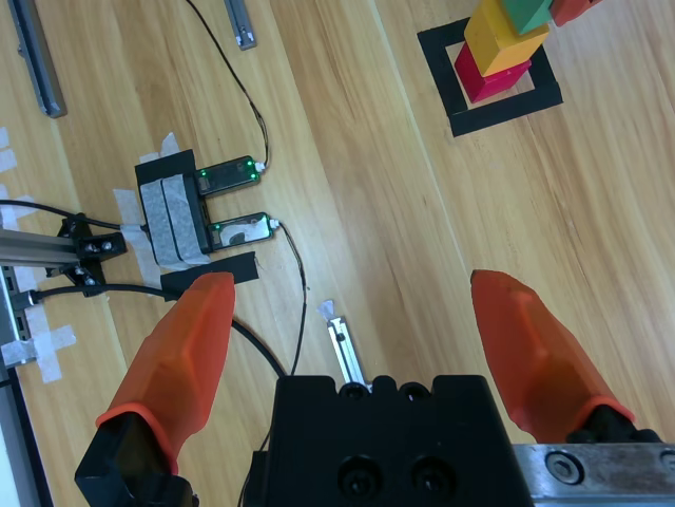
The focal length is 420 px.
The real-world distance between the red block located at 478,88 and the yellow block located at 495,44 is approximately 5.6 cm.
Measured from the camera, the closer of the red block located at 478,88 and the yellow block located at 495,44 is the yellow block.
